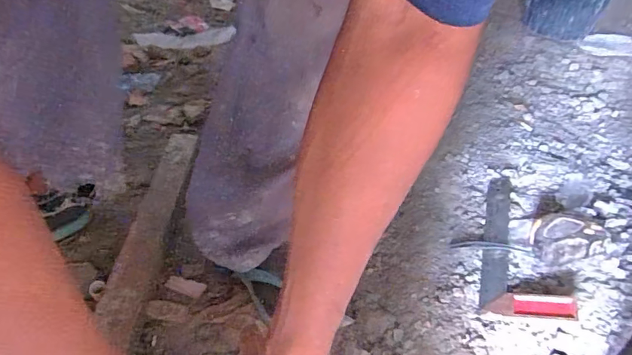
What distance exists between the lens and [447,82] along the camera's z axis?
26.7 cm

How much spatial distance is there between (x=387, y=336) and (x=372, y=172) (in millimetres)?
430

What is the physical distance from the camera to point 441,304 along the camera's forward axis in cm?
66.5

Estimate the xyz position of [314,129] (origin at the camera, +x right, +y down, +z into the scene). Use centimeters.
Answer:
(-0.1, -3.2, 31.3)

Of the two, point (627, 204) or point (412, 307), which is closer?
point (412, 307)

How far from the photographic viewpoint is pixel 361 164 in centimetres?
28.6

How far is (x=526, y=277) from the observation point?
2.260ft

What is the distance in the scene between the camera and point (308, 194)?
30.9 centimetres

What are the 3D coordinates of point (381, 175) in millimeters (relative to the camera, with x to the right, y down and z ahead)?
(40, -1, 283)

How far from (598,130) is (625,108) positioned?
0.554 ft

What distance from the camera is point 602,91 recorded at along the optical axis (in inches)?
47.68

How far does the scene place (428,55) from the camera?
26.7 centimetres

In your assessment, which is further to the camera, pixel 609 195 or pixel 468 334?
pixel 609 195

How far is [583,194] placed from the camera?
0.809 m

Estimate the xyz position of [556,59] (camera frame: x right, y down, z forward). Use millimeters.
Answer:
(678, -332, 1333)

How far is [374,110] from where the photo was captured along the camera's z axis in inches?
11.06

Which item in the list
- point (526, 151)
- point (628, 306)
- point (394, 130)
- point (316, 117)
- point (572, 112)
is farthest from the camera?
point (572, 112)

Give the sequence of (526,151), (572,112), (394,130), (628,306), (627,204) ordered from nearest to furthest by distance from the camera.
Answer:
(394,130)
(628,306)
(627,204)
(526,151)
(572,112)

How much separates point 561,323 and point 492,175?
33.9cm

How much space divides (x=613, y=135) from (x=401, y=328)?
71.4 centimetres

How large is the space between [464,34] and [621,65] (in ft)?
4.395

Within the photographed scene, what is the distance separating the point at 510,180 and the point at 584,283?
0.873 feet
